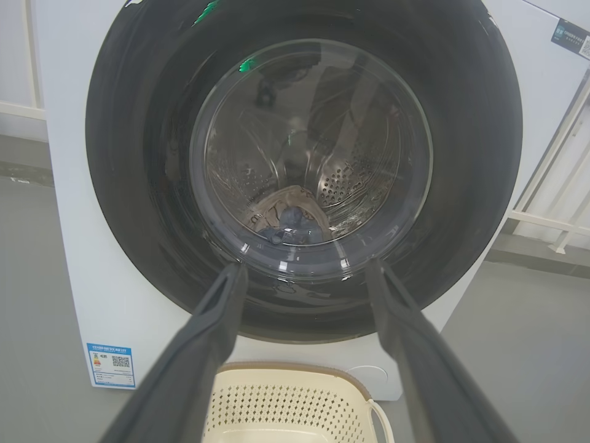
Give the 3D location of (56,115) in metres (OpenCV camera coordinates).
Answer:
(-0.247, -0.110, 0.316)

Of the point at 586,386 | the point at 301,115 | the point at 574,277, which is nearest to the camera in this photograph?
the point at 301,115

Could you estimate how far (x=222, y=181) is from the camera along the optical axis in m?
0.383

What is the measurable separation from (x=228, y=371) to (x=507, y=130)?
49.7 cm

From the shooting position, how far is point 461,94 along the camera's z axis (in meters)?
0.295

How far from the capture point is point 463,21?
0.824 ft

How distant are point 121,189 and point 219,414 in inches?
15.24

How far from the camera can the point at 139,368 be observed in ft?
1.653

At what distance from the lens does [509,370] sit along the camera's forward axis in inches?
29.16

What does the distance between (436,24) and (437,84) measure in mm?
58

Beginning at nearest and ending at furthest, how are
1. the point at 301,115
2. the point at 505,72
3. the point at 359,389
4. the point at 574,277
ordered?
1. the point at 505,72
2. the point at 301,115
3. the point at 359,389
4. the point at 574,277

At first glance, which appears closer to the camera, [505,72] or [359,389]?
[505,72]

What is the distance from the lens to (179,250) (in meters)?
0.371

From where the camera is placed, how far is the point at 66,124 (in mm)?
322

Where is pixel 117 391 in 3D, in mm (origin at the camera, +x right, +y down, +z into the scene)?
(-311, 299, 541)

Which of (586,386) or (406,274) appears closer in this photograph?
(406,274)

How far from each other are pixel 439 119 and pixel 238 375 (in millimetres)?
463

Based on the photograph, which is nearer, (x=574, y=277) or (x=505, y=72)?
(x=505, y=72)

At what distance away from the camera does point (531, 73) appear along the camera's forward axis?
1.031 ft

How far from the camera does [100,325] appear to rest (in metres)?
0.458

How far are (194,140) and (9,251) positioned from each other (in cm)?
78.1

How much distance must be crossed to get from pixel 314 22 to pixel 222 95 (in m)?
0.121

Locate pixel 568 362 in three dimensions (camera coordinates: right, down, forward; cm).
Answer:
(79.2, 41.2, 79.7)
